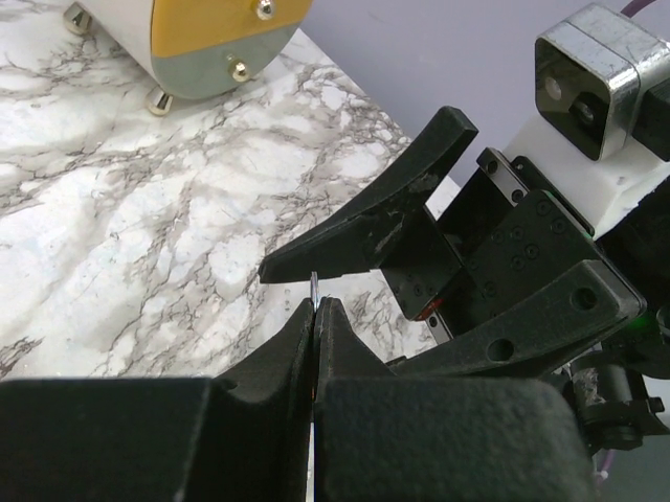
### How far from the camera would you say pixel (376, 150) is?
Pixel (376, 150) sits about 0.604 m away.

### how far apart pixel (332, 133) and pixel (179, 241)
Around 0.281 m.

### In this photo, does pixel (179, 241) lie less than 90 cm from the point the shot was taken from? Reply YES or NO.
YES

